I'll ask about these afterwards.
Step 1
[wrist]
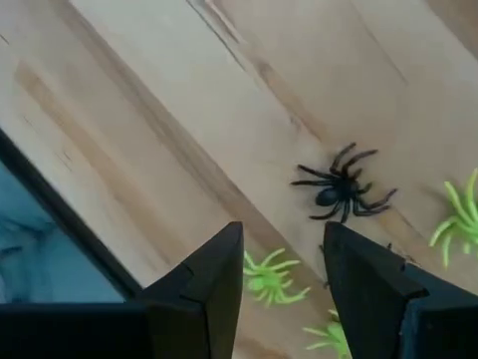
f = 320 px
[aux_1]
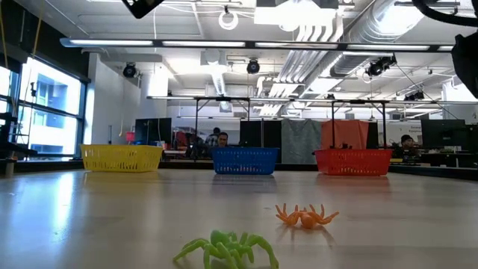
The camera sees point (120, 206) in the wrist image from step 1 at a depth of 17.1 cm.
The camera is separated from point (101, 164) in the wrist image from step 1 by 16.6 cm.
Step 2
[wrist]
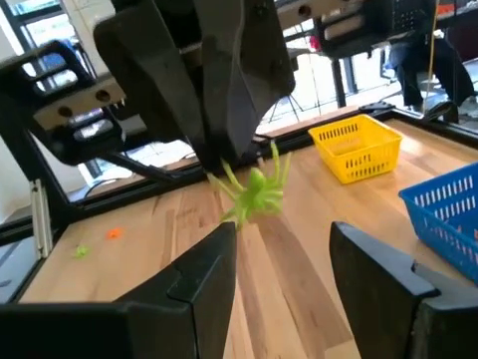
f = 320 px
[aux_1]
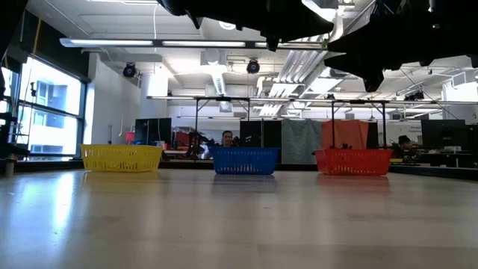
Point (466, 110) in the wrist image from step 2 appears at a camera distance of 258.8 cm.
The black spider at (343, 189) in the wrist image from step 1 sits 11.4 cm from the camera.
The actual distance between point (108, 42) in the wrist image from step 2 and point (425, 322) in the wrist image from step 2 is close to 13.8 cm.
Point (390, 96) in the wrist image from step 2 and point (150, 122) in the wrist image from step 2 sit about 353.0 cm from each other.
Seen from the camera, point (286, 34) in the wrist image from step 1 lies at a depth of 10.5 cm.
